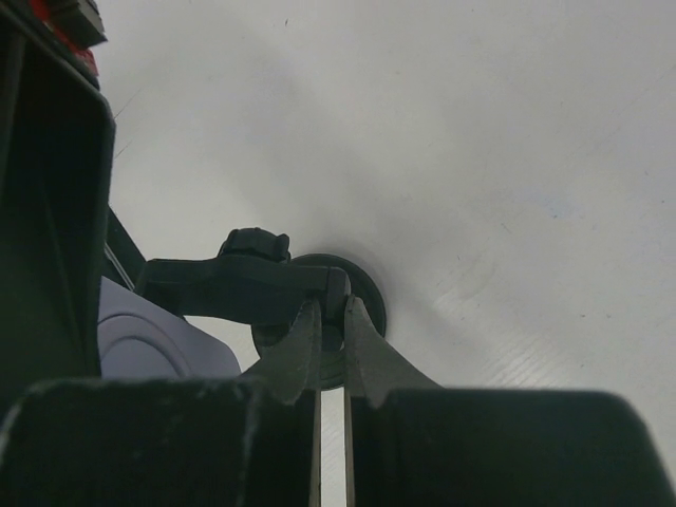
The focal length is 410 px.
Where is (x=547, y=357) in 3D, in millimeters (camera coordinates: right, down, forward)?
(155, 73, 305)

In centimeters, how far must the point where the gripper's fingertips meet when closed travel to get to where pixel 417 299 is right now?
20.1

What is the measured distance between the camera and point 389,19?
1.263 feet

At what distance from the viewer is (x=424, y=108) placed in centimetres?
36.2

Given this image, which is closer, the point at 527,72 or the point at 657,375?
the point at 657,375

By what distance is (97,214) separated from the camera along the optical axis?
3.39 inches

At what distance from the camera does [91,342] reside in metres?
0.077

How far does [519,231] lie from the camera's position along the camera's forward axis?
0.324 metres

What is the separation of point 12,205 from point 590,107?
1.235ft

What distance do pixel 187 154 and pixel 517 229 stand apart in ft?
1.076

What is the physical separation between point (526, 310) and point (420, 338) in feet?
0.274

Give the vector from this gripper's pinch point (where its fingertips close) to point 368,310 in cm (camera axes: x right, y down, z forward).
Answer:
(2.5, 2.4, 18.8)

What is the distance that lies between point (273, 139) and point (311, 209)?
84 mm

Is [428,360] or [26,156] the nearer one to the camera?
[26,156]

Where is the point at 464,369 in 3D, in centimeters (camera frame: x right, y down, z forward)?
(9.7, 8.6, 32.0)

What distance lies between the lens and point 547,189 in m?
0.323

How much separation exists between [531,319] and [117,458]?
327mm

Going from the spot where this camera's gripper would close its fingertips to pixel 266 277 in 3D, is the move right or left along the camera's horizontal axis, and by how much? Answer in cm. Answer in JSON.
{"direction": "left", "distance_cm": 2.5}

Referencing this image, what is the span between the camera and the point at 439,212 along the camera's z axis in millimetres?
344

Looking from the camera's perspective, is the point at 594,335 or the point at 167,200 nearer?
the point at 594,335

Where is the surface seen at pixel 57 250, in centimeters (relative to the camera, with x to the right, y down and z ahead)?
(-5.3, -0.2, 7.7)

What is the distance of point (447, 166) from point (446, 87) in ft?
0.239

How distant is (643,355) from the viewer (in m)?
0.288

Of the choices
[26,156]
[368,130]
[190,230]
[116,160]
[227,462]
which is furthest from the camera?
[116,160]

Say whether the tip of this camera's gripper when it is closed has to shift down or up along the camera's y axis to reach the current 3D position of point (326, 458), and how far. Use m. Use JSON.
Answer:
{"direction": "down", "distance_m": 0.148}

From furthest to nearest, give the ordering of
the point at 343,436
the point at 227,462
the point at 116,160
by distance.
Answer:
the point at 116,160, the point at 343,436, the point at 227,462

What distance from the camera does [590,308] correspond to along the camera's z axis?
0.302 m
